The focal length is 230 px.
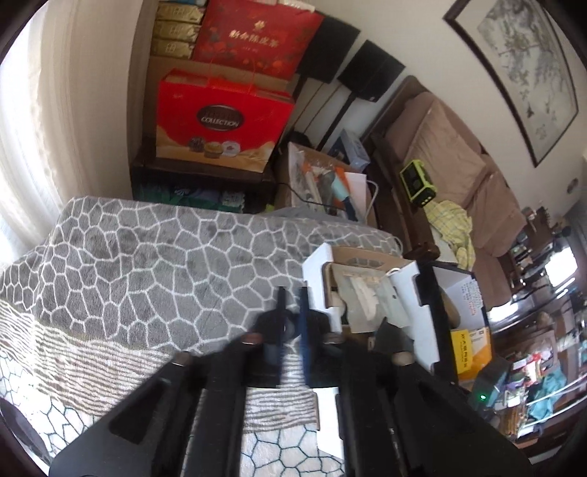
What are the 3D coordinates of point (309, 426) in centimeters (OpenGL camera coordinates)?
(2.2, -22.4, -19.8)

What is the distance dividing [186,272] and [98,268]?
0.382 feet

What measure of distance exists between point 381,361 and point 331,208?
62.8cm

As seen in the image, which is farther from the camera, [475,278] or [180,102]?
[475,278]

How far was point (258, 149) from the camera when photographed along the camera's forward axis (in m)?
0.595

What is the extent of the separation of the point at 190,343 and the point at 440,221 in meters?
0.975

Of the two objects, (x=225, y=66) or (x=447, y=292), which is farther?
(x=447, y=292)

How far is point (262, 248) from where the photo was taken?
30.9 centimetres

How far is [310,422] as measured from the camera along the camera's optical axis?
201 millimetres

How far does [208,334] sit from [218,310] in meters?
0.030

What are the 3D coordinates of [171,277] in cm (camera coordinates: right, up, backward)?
(-14.0, -4.7, -23.6)

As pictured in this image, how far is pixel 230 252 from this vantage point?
286mm

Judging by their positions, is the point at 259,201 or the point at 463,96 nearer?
the point at 259,201

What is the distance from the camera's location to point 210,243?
0.280 metres

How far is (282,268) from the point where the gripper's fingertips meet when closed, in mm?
176

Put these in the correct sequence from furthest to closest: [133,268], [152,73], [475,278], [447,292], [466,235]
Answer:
[466,235]
[447,292]
[475,278]
[152,73]
[133,268]

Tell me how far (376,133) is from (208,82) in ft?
2.772

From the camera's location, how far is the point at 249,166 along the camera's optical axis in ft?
2.106

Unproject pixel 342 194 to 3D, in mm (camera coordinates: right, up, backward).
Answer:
(169, 138, -726)

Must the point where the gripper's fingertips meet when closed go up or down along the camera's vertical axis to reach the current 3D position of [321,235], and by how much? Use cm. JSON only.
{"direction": "up", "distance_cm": 3.7}

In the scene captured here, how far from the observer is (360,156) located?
90.5 cm

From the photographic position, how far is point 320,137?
103.3cm

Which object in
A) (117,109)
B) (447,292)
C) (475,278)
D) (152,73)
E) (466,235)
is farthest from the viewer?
(466,235)

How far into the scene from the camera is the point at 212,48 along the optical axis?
0.391 meters

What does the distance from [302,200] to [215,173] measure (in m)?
0.258

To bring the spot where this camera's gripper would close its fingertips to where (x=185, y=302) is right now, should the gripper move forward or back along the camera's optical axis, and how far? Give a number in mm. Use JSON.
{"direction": "forward", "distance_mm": 98}

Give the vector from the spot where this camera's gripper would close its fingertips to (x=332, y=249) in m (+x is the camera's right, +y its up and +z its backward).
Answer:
(0.052, 0.019, -0.152)
